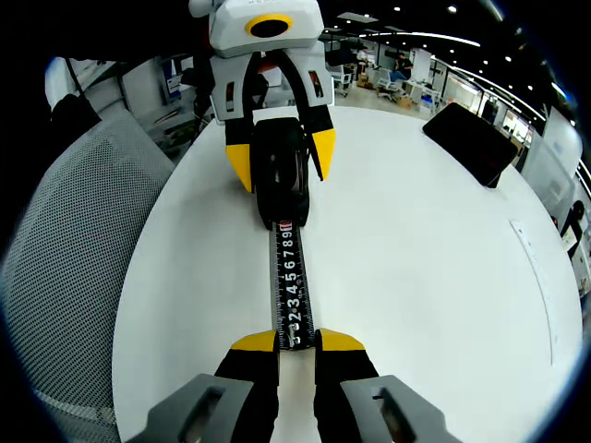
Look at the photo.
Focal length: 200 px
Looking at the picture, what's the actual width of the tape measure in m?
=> 0.024 m.
